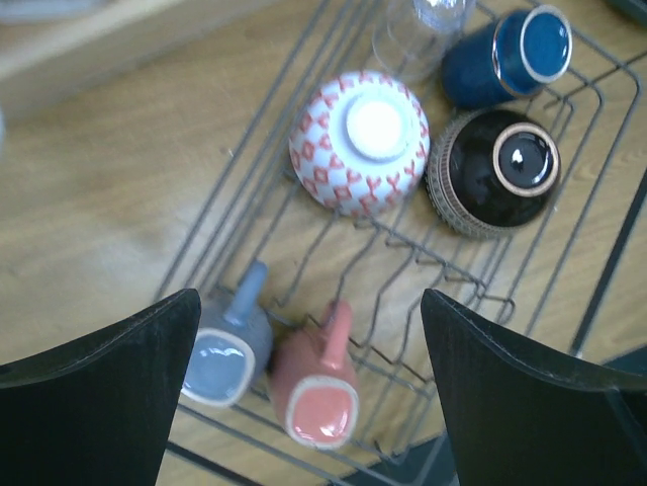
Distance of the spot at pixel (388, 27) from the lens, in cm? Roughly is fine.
31

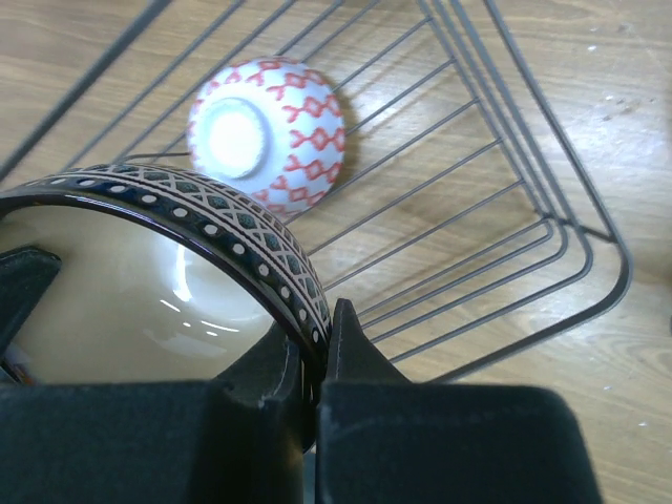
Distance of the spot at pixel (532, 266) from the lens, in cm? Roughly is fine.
30

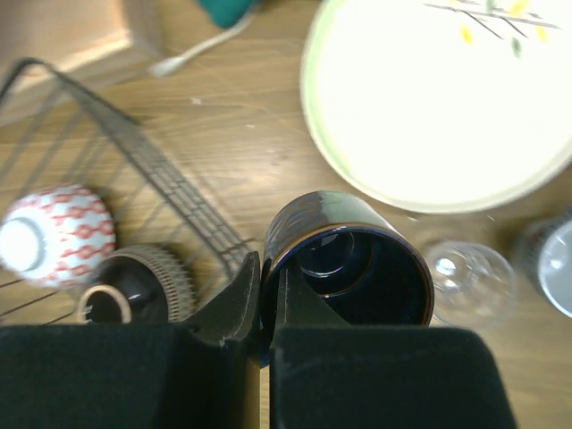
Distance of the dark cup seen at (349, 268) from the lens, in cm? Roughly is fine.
19

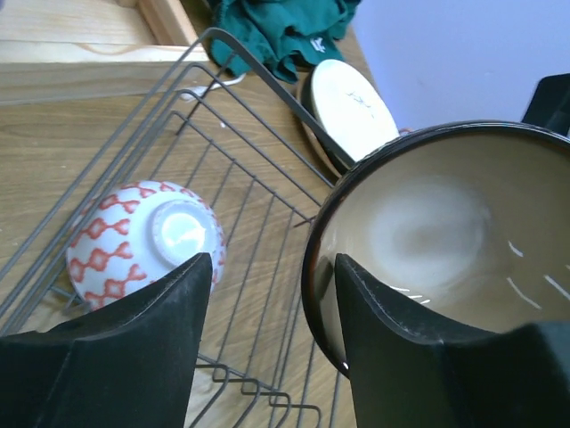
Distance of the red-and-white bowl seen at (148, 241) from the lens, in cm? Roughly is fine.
22

